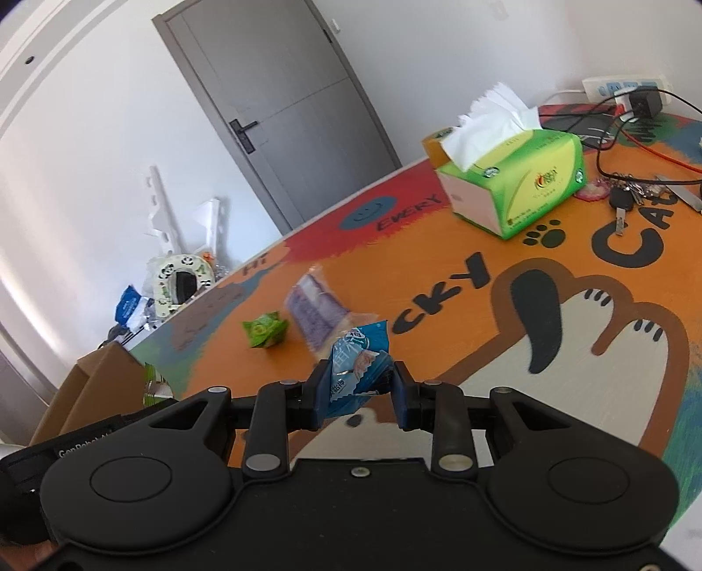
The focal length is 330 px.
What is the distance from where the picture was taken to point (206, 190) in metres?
1.690

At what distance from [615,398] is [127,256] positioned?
7.378 feet

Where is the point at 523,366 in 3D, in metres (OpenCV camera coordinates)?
(0.096, 0.045, 0.173)

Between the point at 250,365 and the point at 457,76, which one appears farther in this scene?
the point at 457,76

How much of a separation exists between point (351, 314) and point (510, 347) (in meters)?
0.117

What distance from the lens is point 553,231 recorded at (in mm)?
247

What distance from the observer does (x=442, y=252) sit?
0.305 meters

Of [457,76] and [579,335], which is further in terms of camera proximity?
[457,76]

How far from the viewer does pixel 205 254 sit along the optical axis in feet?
5.287

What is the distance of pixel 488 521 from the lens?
4.0 centimetres

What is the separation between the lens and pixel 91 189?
1.433 meters

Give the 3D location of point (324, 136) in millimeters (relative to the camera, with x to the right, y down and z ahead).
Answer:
(-209, -889, 1756)

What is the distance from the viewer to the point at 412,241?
350 millimetres

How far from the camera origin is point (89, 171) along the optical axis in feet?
4.536

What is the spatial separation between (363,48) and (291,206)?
3.263ft

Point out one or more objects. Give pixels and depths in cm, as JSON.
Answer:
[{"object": "blue snack packet", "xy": [356, 364], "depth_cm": 13.2}]

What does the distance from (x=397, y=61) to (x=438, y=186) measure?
1064 millimetres

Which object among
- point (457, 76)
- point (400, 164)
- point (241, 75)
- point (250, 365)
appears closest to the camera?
point (250, 365)
